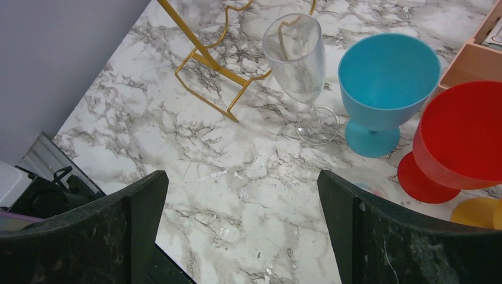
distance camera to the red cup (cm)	26
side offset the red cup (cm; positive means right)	+21
